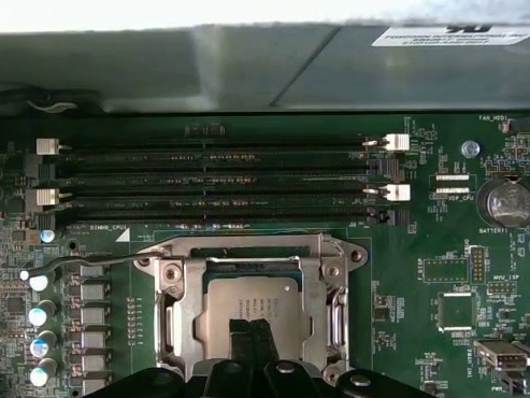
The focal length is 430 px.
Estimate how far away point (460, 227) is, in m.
0.189
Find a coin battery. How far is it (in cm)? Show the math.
Position in the image: (505, 203)
Edge pixels: (505, 178), (505, 227)
Size in pixels = 227 − 178 = 49 px
True size ≈ 2.1 cm
Distance = focal length × true size / size in pixels = 430 × 2.1 / 49 = 18.4 cm
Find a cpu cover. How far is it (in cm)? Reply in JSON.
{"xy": [167, 314], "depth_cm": 18.4}
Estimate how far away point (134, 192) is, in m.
0.187
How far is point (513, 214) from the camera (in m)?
0.183
